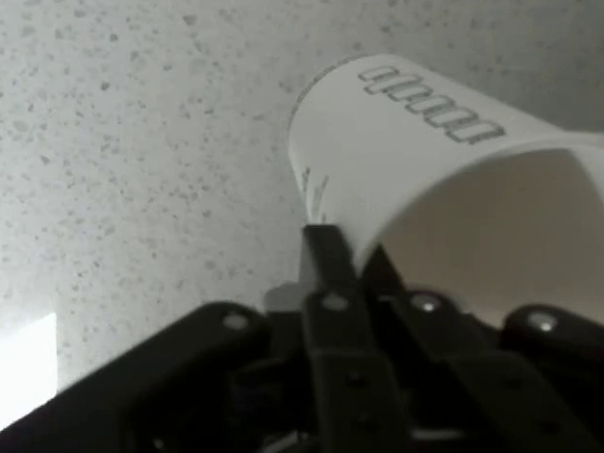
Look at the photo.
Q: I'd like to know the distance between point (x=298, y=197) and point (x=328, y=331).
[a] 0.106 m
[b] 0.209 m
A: b
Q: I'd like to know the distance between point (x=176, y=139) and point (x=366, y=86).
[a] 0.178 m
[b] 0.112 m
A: b
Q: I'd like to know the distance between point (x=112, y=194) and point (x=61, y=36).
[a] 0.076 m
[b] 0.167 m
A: a
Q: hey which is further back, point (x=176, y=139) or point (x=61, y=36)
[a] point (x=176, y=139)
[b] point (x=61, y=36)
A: a
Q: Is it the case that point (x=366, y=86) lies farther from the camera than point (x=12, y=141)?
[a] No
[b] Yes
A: a
